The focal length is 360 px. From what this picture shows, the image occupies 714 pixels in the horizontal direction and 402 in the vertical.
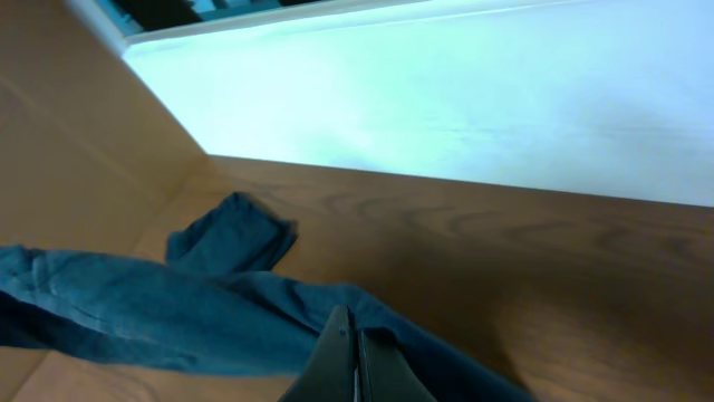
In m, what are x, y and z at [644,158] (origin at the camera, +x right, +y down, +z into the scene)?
(0.426, -0.061, 0.525)

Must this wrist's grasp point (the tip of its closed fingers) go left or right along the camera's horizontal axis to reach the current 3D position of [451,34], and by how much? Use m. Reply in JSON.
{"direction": "right", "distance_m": 0.133}

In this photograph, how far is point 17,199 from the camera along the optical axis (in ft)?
2.475

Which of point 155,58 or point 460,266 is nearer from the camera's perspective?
point 460,266

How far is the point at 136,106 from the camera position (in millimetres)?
925

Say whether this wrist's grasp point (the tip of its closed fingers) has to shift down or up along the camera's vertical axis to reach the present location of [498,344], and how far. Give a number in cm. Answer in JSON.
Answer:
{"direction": "down", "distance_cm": 18.3}

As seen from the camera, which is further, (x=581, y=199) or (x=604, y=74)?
(x=581, y=199)

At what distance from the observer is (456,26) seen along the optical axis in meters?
0.479

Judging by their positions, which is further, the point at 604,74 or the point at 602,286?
the point at 602,286

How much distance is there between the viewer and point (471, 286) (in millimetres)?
608

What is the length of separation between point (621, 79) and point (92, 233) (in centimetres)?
110.1

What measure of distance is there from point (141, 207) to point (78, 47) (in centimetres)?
40.4

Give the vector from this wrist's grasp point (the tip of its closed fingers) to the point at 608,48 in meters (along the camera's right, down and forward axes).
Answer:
(0.303, -0.214, 0.331)

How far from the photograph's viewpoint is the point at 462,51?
19.91 inches

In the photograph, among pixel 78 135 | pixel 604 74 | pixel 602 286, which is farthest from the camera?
pixel 78 135

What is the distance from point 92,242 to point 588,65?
3.523 ft

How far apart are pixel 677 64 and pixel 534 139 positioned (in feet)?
0.640

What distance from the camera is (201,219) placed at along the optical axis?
86.7 cm

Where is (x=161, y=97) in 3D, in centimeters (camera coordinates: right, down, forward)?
(-51.8, -27.4, 96.8)

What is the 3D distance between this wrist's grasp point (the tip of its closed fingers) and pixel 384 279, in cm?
59.2

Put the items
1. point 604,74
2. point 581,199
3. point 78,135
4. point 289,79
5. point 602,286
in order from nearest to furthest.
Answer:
point 604,74
point 602,286
point 581,199
point 289,79
point 78,135

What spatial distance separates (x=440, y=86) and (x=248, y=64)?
386mm

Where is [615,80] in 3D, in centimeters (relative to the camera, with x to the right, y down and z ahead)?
(33.0, -15.0, 45.2)

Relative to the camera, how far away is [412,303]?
626 millimetres

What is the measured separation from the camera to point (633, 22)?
1.298ft

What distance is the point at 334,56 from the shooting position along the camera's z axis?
2.001 feet

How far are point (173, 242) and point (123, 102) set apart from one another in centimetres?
37.7
